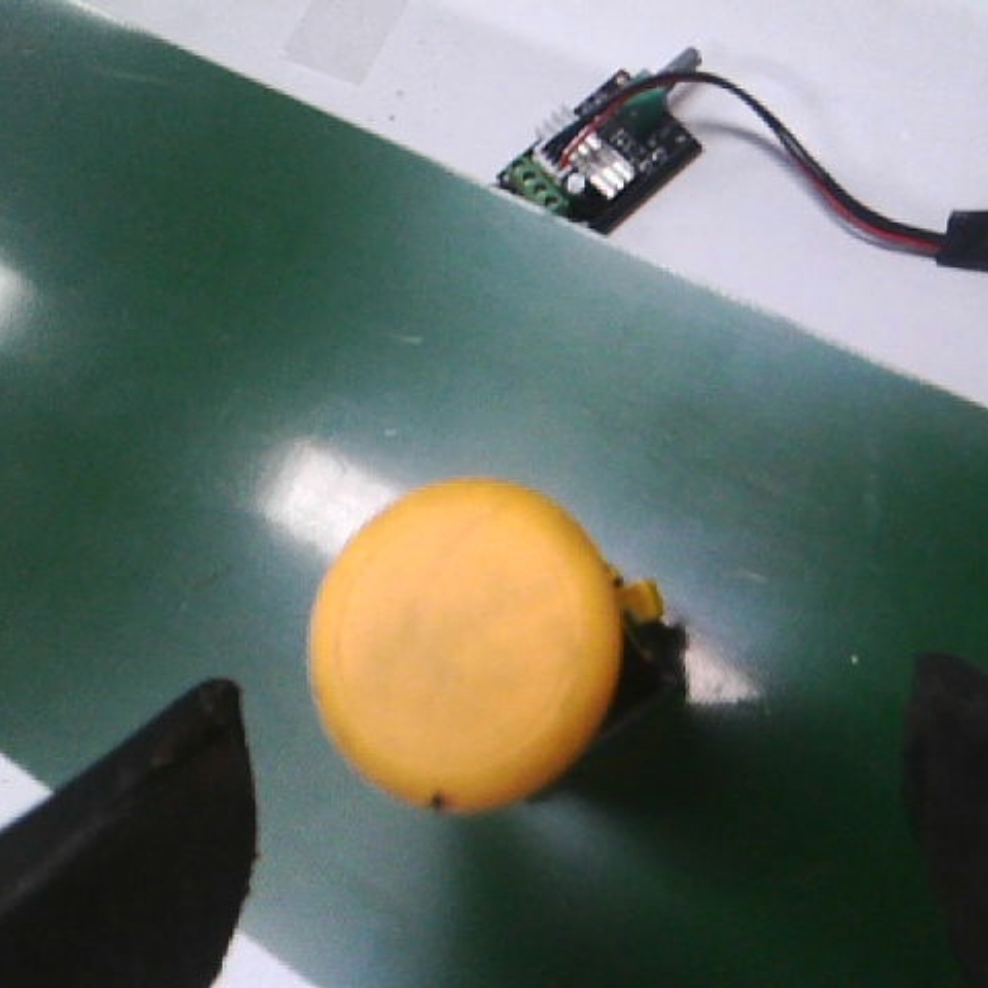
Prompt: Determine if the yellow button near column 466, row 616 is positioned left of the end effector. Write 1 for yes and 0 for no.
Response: 1

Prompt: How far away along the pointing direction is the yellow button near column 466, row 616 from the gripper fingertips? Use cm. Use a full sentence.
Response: The approach-axis offset between the TCP and the yellow button near column 466, row 616 is 0.8 centimetres.

